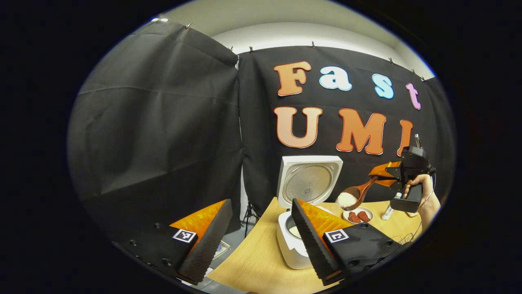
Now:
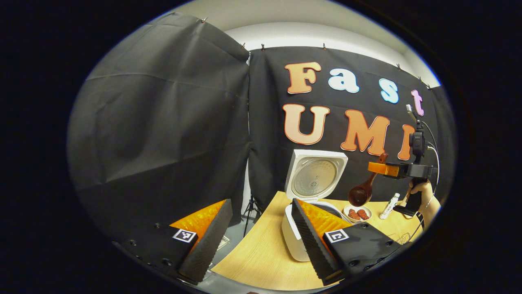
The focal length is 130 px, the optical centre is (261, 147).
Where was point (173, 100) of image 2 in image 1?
[159, 111]
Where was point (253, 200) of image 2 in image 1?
[251, 206]
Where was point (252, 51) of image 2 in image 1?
[240, 54]
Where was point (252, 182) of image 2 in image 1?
[248, 188]
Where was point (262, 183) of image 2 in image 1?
[258, 189]
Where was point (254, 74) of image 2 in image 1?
[243, 78]
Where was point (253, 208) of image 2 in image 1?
[251, 214]
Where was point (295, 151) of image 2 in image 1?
[284, 158]
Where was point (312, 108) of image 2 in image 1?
[304, 110]
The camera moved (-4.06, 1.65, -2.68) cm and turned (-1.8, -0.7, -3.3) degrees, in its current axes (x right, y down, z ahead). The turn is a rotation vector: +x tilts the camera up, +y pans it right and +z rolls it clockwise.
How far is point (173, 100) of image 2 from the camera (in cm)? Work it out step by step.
Match in image 1: (159, 111)
Lens distortion: too large to triangulate
Depth ≈ 44.6 cm
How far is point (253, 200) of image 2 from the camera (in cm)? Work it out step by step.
Match in image 1: (251, 206)
Lens distortion: too large to triangulate
Depth ≈ 123.1 cm
